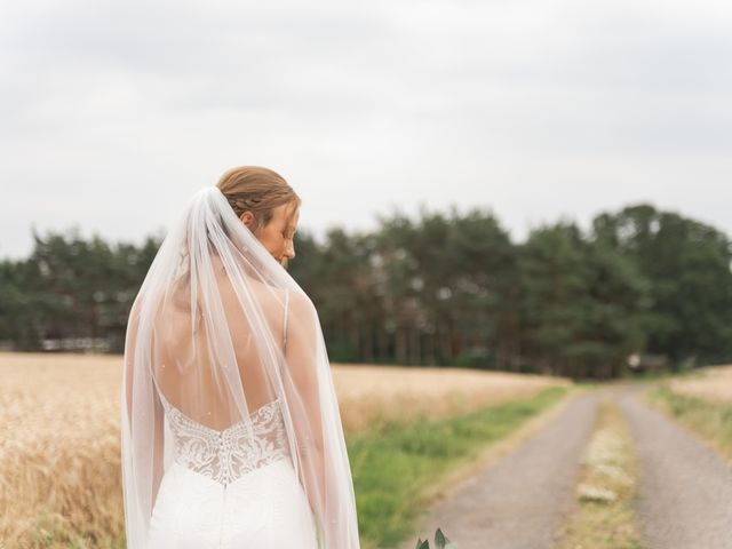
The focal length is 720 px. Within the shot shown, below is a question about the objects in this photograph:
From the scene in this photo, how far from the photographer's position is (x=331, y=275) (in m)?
63.0

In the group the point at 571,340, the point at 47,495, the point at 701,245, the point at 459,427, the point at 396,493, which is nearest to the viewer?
the point at 47,495

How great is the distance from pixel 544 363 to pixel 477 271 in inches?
431

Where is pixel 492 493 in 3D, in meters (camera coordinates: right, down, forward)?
(1.64, 2.84, 9.37)

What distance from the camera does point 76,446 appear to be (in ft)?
15.4

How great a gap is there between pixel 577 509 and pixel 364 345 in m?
58.2

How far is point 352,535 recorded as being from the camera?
9.25ft

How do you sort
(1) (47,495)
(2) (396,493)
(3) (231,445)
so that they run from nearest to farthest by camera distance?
1. (3) (231,445)
2. (1) (47,495)
3. (2) (396,493)

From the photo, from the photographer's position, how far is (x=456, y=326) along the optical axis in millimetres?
64000

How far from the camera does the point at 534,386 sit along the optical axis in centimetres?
3969

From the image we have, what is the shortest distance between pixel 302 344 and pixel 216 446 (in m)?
0.47

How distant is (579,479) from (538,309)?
54.5 m

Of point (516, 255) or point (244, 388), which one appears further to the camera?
point (516, 255)

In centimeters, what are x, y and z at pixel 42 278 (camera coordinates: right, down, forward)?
(-2033, 25, 4544)

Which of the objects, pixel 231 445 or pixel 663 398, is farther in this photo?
pixel 663 398

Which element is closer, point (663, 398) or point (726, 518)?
point (726, 518)

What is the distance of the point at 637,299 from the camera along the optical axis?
64438 millimetres

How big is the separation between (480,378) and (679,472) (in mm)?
24750

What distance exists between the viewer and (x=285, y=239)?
2.83 metres

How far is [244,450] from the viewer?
2576mm

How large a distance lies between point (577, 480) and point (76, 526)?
7079 millimetres

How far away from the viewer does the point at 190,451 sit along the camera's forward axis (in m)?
2.59

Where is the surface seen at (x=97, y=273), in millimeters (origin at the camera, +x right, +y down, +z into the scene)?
(-18470, -39, 49719)
